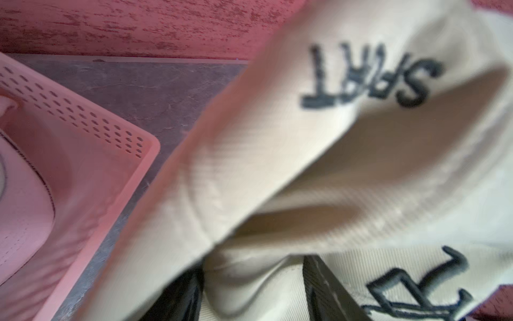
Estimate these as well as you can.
Q1. By how much should the gripper move forward to bring its tips level with the pink basket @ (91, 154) in centimeters? A rough figure will do. Just the number.
A1. 18

Q2. Give the horizontal offset in the image from the fingertips to the pink basket. (in centimeters) A rough figure will do.
A2. 24 left

